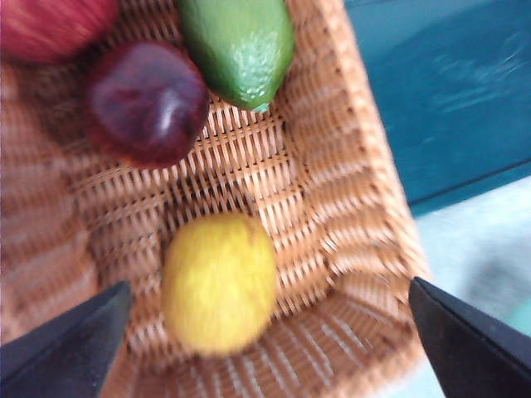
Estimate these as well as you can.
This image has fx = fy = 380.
If a waterline drawn on the image rose steadily from its bottom edge, which of the red apple or the golden oval fruit would it reach first?
A. the golden oval fruit
B. the red apple
A. the golden oval fruit
If someone looks at a mirrored copy of this photo, which side, right or left, should they search for the red apple?
A. left
B. right
B. right
If you tore the picture into two strips with a vertical tear separating the dark purple fruit at pixel (148, 101) from the red apple, which strip would the red apple be on, the left or right strip?
A. right
B. left
B. left
Viewing this image upside down (turned, not mirrored), which side of the dark purple fruit at pixel (148, 101) is the green avocado on, right or left?
A. left
B. right
A. left
If y coordinates were measured upward from the bottom edge of the photo, which of the golden oval fruit or the red apple would have the larger y?
A. the golden oval fruit
B. the red apple
B. the red apple
